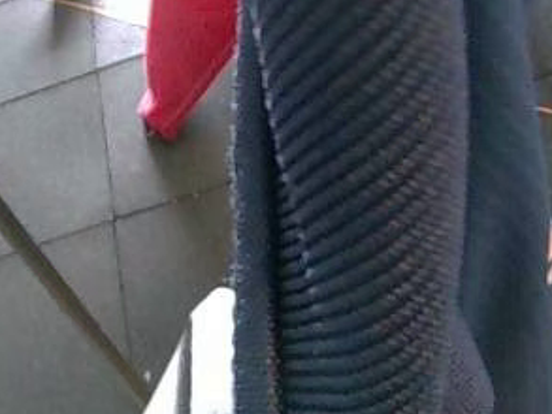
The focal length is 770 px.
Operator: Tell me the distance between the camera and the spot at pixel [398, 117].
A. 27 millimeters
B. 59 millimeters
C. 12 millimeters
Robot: B. 59 millimeters
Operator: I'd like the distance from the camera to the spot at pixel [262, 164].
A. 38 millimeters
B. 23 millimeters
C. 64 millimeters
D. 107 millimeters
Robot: C. 64 millimeters
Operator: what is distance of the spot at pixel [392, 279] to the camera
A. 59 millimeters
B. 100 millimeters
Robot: A. 59 millimeters
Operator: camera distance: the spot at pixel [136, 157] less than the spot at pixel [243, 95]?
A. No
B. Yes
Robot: A. No
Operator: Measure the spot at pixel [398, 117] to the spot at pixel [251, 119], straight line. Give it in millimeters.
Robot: 13 millimeters
